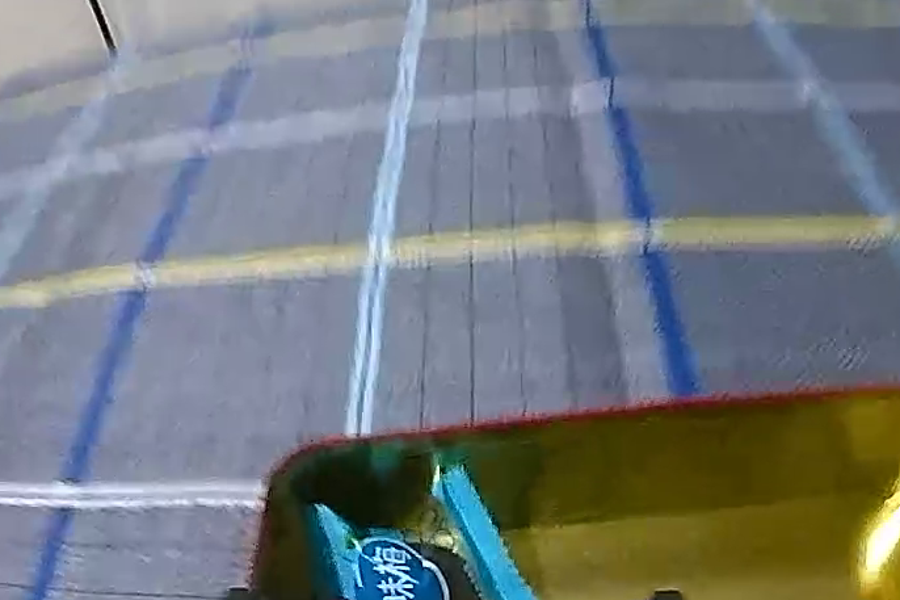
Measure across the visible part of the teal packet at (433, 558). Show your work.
Physical span ≈ 4.6 cm
Opposite edges: (321, 589), (503, 540)
Apparent span = √((503 − 321)² + (589 − 540)²) = 188 px
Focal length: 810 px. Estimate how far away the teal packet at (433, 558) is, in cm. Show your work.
Distance from the camera = focal length × physical span ÷ apparent span = 810 × 4.6 ÷ 188 = 19.8 cm
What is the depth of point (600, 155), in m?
0.331
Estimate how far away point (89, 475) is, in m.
0.258
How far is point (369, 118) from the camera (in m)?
0.378
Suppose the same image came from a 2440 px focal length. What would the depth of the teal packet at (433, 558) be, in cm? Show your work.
Distance from the camera = focal length × physical span ÷ apparent span = 2440 × 4.6 ÷ 188 = 59.7 cm
